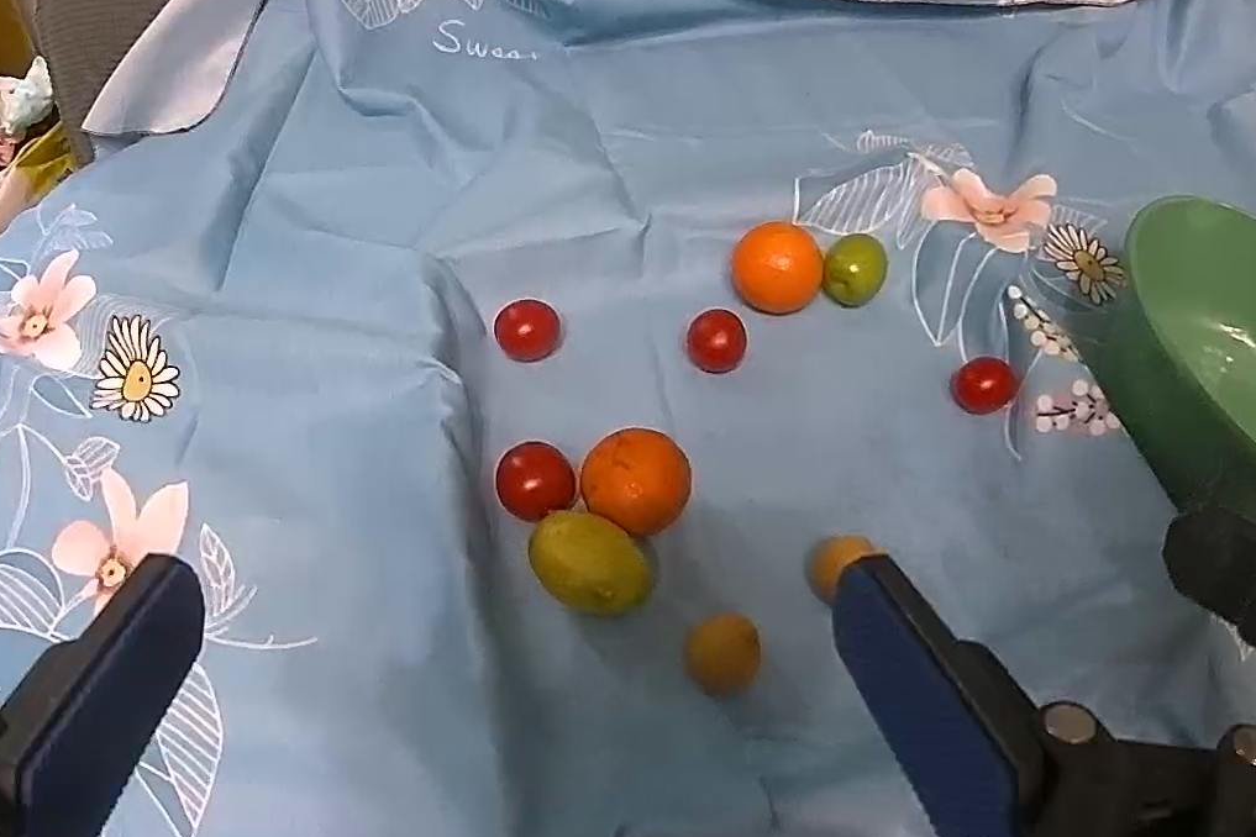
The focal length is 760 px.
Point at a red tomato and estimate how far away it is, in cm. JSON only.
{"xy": [535, 478], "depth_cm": 28.9}
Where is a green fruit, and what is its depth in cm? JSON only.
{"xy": [589, 562], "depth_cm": 25.5}
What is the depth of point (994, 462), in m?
0.289
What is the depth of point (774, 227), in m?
0.355
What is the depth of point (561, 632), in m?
0.264
